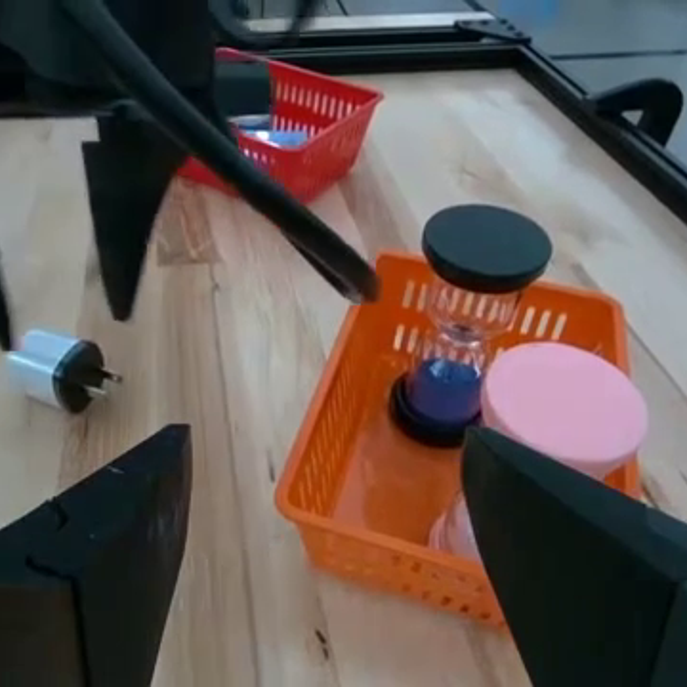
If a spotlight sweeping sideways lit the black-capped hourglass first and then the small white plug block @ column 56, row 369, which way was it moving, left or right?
left
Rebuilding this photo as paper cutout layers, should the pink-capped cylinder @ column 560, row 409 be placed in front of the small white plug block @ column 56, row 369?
yes
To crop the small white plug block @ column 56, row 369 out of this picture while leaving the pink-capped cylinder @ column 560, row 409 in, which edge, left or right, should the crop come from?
left
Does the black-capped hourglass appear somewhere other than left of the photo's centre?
yes
